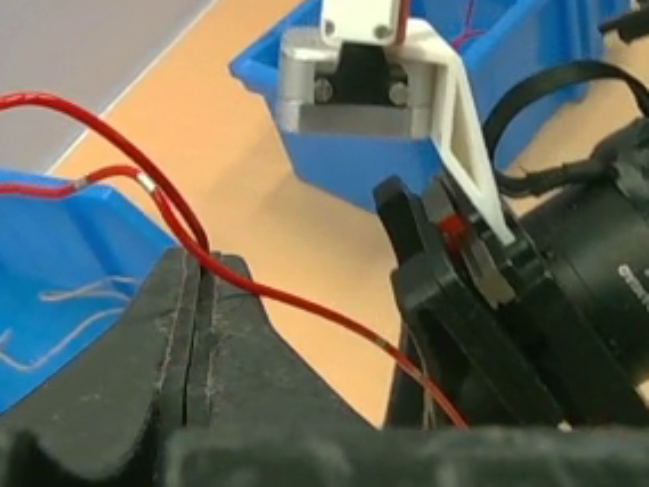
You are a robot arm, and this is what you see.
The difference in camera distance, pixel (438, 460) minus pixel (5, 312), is -59.8 centimeters.
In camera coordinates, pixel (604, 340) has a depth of 23.6 centimeters.
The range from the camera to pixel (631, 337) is 23.9 centimeters.
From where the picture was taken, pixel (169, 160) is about 71.2 centimeters away.
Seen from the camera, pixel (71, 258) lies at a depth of 59.4 centimeters.
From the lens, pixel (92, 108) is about 77.3 centimeters away.
